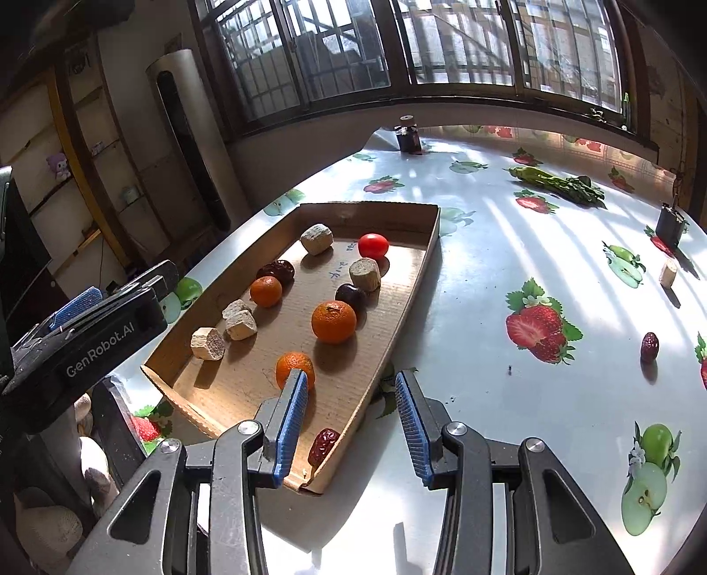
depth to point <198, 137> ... 1.35 m.
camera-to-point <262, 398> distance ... 0.20 m.
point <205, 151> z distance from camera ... 1.44 m.
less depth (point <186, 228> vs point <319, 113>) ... Point <319, 113>.
